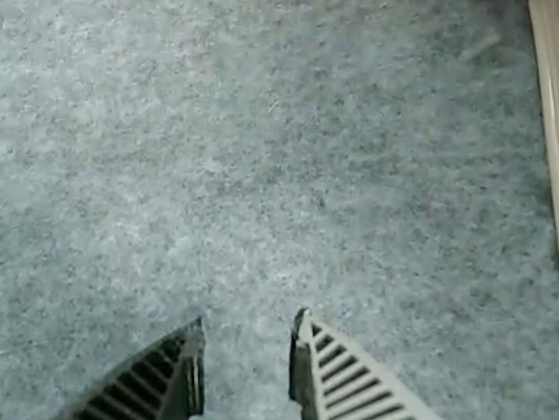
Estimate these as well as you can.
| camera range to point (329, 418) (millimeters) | 89 |
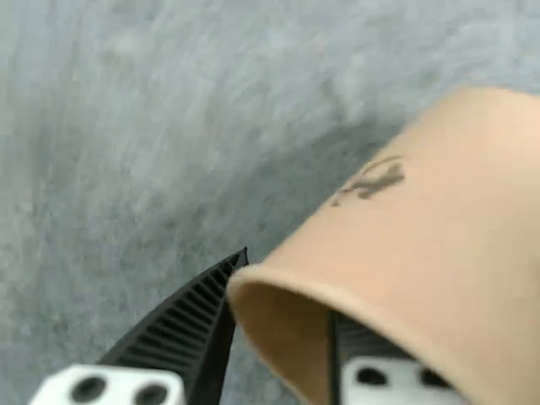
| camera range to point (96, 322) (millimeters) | 161 |
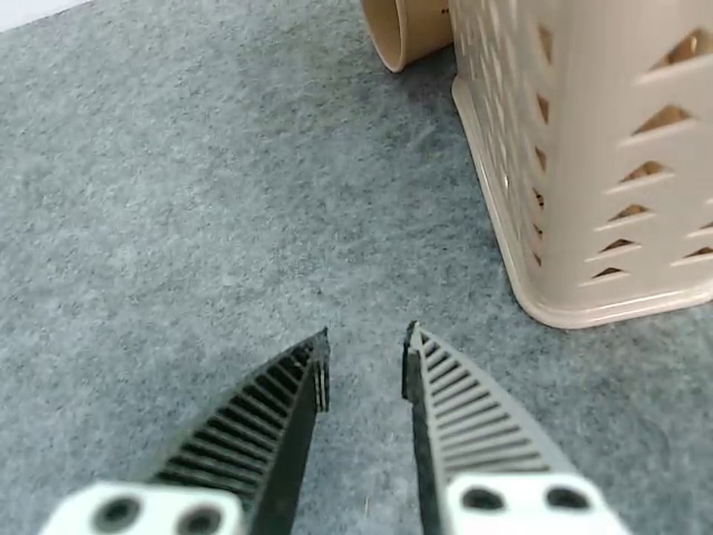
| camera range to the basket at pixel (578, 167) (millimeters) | 107 |
